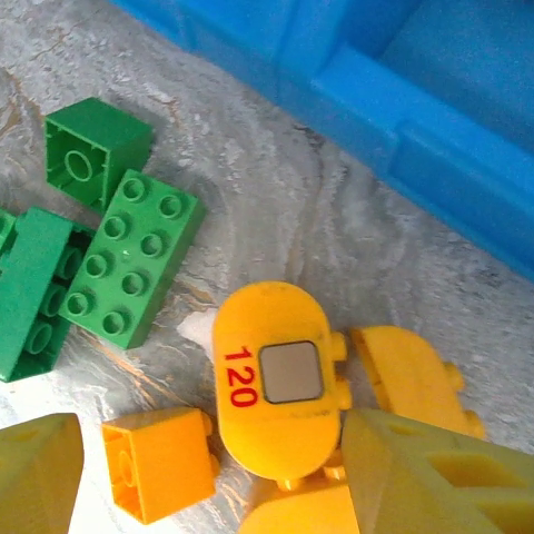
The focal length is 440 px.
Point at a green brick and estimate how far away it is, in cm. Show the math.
Position in the image: (136, 253)
Edge pixels: (96, 335), (168, 186)
Apparent span = √((168 - 96)² + (335 - 186)²) = 165 px
Real span ≈ 6.3 cm
Depth = focal length · real span / apparent span = 440 · 6.3 / 165 = 16.8 cm
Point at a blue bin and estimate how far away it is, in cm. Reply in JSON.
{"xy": [443, 147], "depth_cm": 11.5}
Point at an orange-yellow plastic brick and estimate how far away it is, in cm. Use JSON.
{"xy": [164, 467], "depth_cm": 15.0}
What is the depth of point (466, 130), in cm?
11.4
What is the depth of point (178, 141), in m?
0.187
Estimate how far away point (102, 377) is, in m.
0.183
